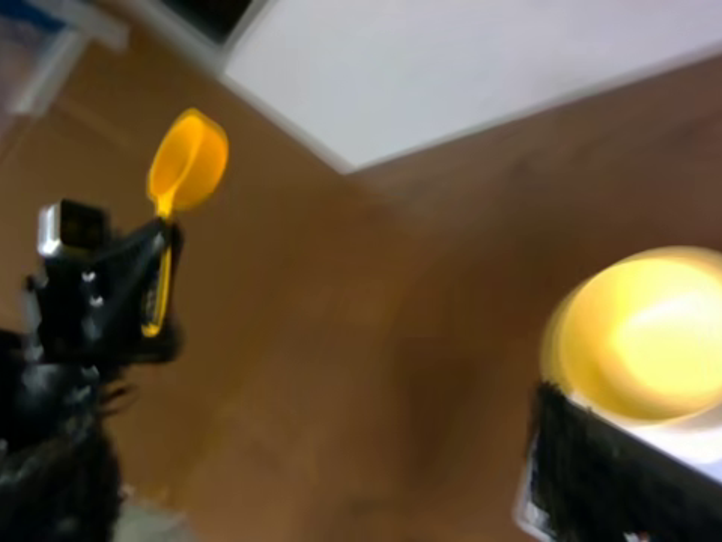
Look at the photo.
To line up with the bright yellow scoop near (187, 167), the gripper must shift left.
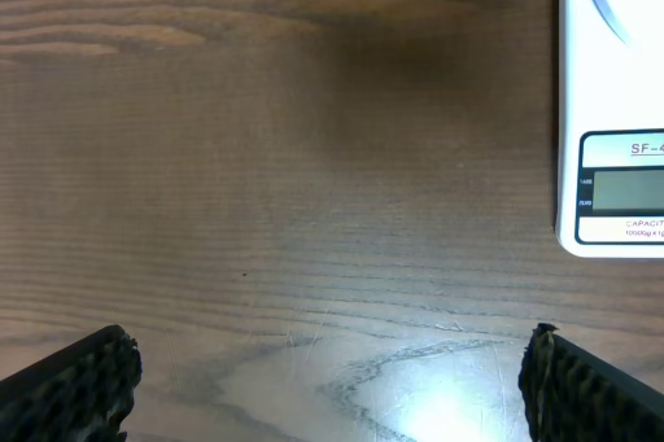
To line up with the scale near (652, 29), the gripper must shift right.
